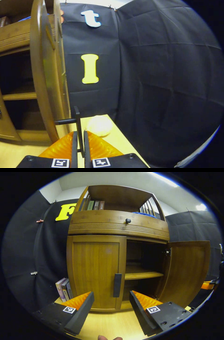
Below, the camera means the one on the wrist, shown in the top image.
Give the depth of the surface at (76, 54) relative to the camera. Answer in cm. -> About 81.7 cm.
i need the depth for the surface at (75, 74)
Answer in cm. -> The depth is 84.5 cm.
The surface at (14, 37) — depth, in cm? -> 20.5 cm from the camera.
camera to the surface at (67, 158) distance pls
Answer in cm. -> Looks like 6.0 cm.
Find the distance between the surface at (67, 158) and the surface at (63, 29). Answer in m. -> They're about 0.998 m apart.
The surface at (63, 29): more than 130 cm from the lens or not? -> No
